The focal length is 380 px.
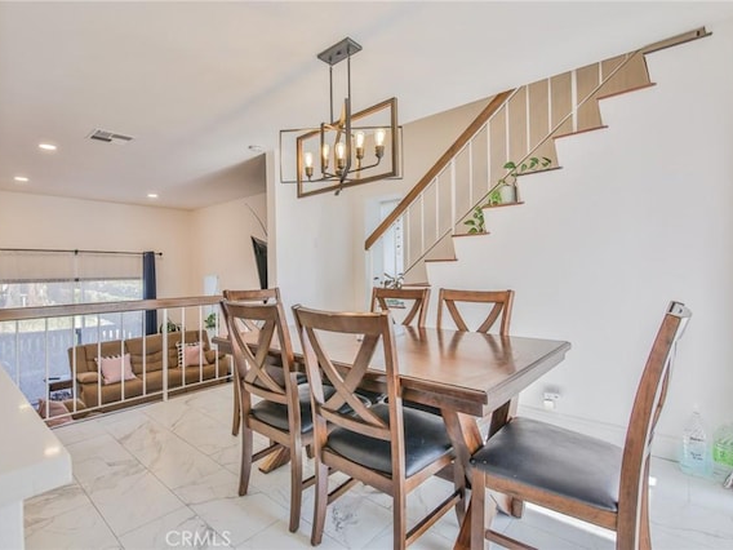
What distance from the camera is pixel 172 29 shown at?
196cm

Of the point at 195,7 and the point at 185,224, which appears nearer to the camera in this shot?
the point at 195,7

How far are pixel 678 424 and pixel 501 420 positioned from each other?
52.4 inches

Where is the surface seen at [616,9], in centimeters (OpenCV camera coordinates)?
(127, -135, 201)

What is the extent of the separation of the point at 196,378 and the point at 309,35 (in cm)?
505

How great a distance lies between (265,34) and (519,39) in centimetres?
142

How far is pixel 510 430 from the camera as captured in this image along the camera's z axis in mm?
1569

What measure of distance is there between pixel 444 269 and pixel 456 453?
1952 millimetres

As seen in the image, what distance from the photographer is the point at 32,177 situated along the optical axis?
465cm

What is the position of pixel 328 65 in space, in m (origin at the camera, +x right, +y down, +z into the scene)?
(-0.24, -1.28, 2.34)

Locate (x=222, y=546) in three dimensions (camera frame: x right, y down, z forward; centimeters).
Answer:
(-61, 115, 160)

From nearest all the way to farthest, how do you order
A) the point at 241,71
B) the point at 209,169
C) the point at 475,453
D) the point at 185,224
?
the point at 475,453 → the point at 241,71 → the point at 209,169 → the point at 185,224

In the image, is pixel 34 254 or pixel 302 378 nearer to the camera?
pixel 302 378

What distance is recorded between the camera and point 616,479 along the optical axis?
4.02 feet

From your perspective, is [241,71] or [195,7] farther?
[241,71]

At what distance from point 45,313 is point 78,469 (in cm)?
108

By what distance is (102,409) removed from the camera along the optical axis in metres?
4.29

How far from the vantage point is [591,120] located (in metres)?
3.40

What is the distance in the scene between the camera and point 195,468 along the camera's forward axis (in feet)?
7.32

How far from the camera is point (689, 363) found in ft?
7.65

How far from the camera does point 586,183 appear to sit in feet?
8.57

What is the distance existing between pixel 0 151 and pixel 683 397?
5998 millimetres

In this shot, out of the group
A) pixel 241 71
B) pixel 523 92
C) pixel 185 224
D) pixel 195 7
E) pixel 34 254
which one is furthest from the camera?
pixel 185 224
